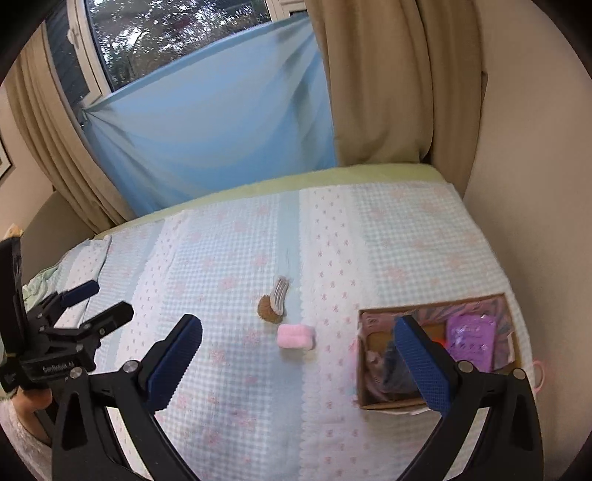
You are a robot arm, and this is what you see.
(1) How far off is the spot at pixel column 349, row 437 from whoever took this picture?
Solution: 12.6 in
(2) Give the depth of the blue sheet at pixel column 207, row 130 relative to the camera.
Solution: 32.7 in
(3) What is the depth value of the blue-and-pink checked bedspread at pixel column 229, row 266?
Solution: 25.0 in
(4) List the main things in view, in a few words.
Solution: Bedspread, open box, pink block, brown-and-grey striped item, curtains, blue sheet, window, gripper
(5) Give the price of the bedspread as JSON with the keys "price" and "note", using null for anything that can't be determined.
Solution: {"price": null, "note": "The price can't be told from the photo."}
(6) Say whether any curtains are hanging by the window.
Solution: Yes, there are curtains hanging by the window.
